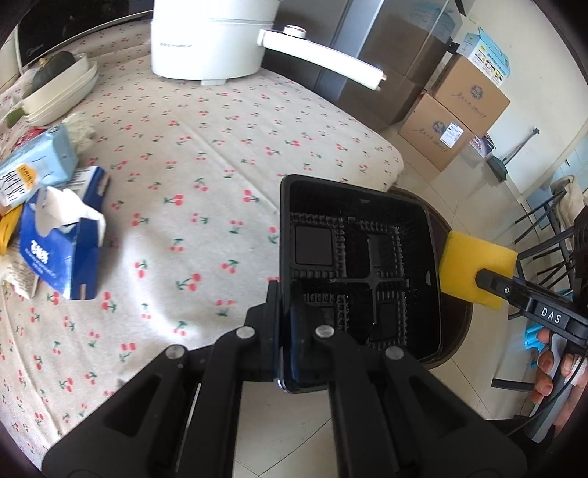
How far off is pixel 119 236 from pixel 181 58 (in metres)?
0.289

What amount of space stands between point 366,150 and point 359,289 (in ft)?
0.756

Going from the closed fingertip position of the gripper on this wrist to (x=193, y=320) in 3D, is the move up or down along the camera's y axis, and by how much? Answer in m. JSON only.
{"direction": "down", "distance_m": 0.023}

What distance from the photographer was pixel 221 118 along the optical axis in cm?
25.6

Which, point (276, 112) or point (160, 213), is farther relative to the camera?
point (276, 112)

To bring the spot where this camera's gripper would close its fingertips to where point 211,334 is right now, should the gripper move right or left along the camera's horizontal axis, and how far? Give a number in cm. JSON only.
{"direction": "left", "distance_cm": 4.6}

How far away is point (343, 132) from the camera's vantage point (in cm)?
30.4

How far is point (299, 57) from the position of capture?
283mm

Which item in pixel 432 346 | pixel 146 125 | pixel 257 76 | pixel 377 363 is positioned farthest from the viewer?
pixel 257 76

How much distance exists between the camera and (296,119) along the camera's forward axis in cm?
29.1

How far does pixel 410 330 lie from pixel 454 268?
0.084 metres

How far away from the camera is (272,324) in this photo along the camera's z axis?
0.275ft

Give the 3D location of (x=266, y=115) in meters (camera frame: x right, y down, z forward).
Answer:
(-0.024, -0.159, 0.281)

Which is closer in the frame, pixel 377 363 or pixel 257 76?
pixel 377 363

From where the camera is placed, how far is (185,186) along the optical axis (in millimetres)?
187

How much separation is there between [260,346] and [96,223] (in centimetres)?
14.7

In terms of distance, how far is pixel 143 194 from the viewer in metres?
0.172

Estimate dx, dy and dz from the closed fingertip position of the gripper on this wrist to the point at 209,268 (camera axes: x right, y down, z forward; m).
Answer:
(-0.053, -0.008, 0.024)

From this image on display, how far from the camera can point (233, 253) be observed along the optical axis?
16.4 cm

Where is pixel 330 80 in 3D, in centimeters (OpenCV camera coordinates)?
(10.8, -35.2, 43.5)

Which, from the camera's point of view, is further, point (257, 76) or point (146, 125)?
point (257, 76)

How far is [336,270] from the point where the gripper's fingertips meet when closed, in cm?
3.3

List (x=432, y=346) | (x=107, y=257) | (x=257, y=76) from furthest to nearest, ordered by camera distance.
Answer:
(x=257, y=76)
(x=107, y=257)
(x=432, y=346)

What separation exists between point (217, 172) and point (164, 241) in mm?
85

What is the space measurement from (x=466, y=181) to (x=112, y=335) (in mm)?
1674

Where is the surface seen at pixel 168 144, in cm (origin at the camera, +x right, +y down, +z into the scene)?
(-12.7, -9.5, 21.1)

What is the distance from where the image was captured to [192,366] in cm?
6.5
